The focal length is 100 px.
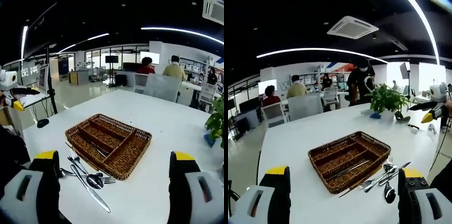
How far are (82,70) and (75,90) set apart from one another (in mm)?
1452

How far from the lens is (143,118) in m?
0.710

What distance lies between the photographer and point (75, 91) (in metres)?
4.193

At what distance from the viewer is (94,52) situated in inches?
230.03

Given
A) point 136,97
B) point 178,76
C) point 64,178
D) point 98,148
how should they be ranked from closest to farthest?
1. point 64,178
2. point 98,148
3. point 136,97
4. point 178,76

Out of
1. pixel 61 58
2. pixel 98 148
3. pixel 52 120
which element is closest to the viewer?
pixel 98 148

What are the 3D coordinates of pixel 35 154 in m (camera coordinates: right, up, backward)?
(-0.380, -0.213, -0.343)

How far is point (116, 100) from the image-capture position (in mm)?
984

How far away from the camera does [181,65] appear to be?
364.6 centimetres

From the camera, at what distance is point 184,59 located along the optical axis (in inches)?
135.58

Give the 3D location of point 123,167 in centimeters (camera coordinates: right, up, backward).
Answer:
(4.3, -21.4, -33.6)

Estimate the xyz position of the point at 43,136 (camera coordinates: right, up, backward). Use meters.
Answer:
(-0.407, -0.147, -0.471)

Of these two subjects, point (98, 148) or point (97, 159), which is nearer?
point (97, 159)

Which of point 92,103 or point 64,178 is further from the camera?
point 92,103

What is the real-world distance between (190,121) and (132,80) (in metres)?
4.025

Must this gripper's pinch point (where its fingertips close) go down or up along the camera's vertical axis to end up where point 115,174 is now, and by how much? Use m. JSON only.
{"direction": "down", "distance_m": 0.162}

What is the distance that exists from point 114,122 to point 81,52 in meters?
7.082

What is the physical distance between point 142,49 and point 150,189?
21.074ft

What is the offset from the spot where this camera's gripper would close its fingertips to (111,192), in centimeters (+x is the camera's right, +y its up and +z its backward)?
(-1.6, -21.4, -11.6)

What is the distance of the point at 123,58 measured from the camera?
5586 mm

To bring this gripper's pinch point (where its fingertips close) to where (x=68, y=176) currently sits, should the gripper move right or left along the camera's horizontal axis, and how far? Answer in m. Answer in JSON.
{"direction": "left", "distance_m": 0.175}

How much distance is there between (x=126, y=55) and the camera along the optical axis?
545.3 centimetres

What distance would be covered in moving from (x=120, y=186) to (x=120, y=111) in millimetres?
592

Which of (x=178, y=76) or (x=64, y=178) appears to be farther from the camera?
(x=178, y=76)

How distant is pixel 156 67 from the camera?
4452 millimetres

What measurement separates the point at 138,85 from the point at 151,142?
178.1 cm

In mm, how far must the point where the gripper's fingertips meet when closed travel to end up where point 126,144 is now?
334
